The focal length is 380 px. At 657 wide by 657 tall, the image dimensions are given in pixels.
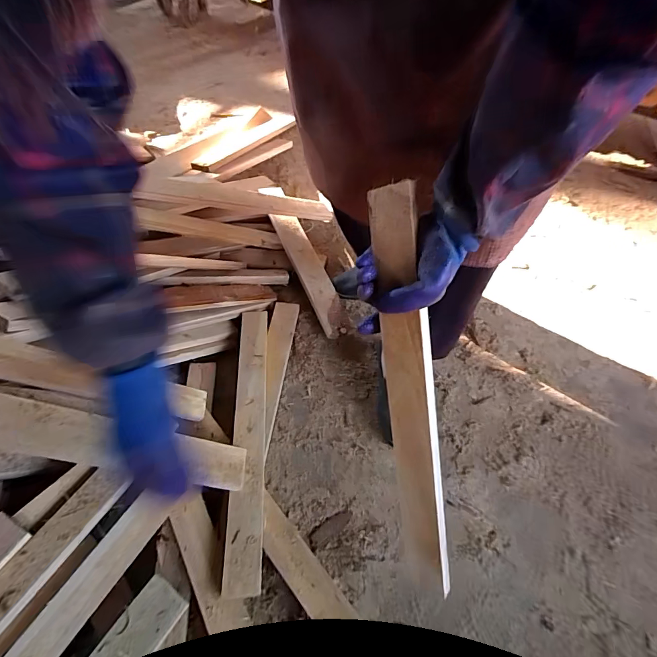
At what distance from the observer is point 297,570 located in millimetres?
579

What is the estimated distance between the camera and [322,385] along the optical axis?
2.596 ft

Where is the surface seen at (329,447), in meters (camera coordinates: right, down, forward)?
(0.002, 0.223, 0.714)

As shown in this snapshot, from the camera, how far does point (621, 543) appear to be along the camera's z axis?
1.992 feet

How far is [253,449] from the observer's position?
2.175 ft

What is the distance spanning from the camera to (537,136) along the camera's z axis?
30.5 cm

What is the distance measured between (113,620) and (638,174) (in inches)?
65.46

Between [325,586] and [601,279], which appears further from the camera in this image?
[601,279]

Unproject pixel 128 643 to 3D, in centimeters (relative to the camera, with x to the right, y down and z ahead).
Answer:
(-26.2, 41.3, 49.7)

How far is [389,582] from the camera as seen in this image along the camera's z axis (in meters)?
0.590

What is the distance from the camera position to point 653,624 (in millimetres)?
552

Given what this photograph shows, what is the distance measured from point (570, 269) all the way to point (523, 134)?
2.530 ft

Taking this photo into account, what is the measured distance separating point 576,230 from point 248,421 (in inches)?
38.98

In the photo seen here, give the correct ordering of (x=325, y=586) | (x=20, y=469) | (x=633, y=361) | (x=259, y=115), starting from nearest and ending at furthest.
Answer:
(x=325, y=586) → (x=20, y=469) → (x=633, y=361) → (x=259, y=115)

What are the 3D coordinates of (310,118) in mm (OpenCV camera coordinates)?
(-23, -268, 484)

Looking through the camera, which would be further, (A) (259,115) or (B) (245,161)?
(A) (259,115)

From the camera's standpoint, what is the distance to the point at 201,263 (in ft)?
2.914

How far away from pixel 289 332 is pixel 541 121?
2.049ft

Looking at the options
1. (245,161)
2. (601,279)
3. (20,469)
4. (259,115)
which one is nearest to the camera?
(20,469)

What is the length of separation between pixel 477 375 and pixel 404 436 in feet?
1.239

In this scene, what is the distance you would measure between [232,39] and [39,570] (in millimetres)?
2193

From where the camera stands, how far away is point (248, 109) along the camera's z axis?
1470mm

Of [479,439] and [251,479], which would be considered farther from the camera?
[479,439]
